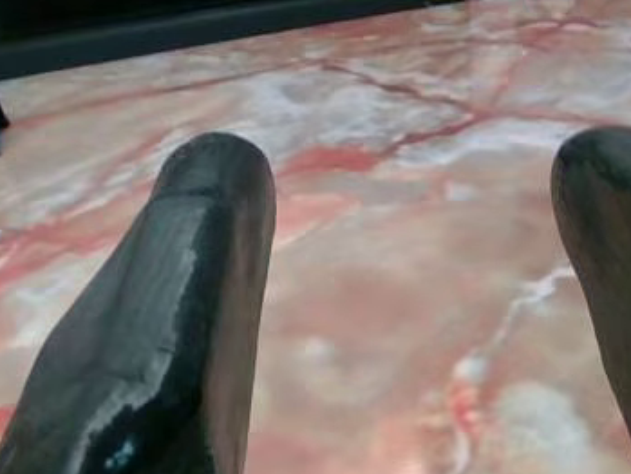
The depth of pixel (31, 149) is 22 in.
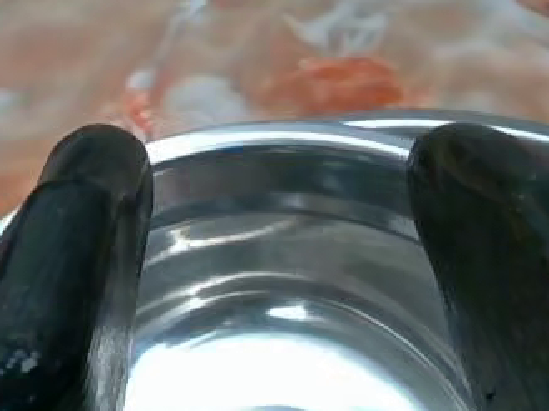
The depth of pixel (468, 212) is 3 in.
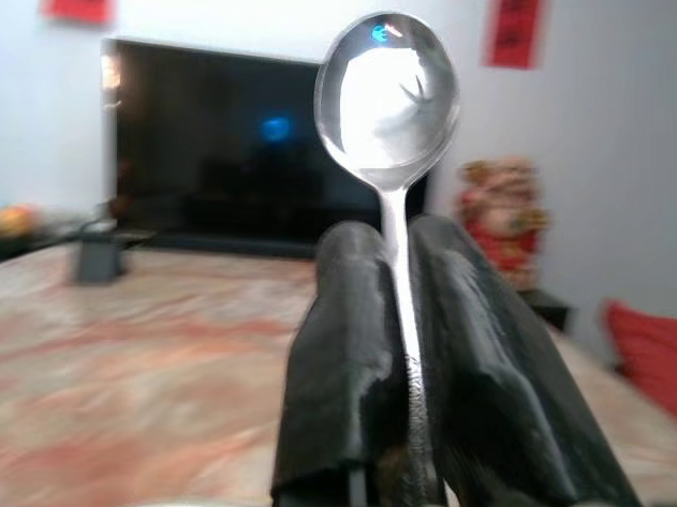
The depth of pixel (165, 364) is 16 in.
